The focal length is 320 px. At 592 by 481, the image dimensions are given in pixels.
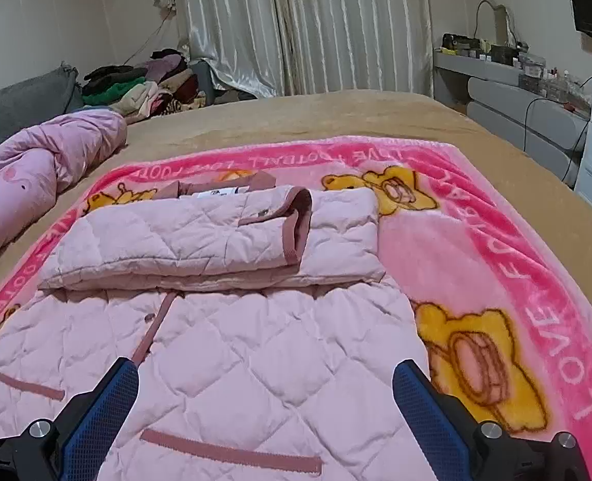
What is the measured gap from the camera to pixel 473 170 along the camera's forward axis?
23.78 inches

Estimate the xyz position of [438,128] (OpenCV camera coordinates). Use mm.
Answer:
(472, -377, 917)

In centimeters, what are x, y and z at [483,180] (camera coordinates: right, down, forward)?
(38.6, -13.1, 55.9)

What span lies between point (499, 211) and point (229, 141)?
0.796 metres

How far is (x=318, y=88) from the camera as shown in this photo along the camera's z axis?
2.540 m

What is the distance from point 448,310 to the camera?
31.6 centimetres

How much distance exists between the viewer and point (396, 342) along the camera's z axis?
0.848 feet

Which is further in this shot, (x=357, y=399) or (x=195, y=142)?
(x=195, y=142)

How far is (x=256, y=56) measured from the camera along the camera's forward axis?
91.89 inches

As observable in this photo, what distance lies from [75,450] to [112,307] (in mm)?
334

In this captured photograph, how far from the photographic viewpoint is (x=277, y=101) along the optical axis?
150.7 centimetres

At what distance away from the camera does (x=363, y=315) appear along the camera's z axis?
0.290 meters

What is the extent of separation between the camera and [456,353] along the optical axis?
0.269 meters

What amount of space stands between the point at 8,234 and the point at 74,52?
2136 mm

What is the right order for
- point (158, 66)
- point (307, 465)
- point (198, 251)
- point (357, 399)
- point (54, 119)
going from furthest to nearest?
1. point (158, 66)
2. point (54, 119)
3. point (198, 251)
4. point (357, 399)
5. point (307, 465)

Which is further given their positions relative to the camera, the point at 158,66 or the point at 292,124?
the point at 158,66

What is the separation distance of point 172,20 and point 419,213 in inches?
113.41

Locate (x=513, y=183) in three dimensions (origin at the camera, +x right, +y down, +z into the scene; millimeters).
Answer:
(486, -141, 574)

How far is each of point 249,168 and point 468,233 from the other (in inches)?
19.74

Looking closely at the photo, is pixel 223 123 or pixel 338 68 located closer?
pixel 223 123

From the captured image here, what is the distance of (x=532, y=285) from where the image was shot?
12.69 inches

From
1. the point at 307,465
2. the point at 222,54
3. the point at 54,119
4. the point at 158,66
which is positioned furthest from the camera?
the point at 222,54

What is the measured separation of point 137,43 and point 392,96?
92.85 inches
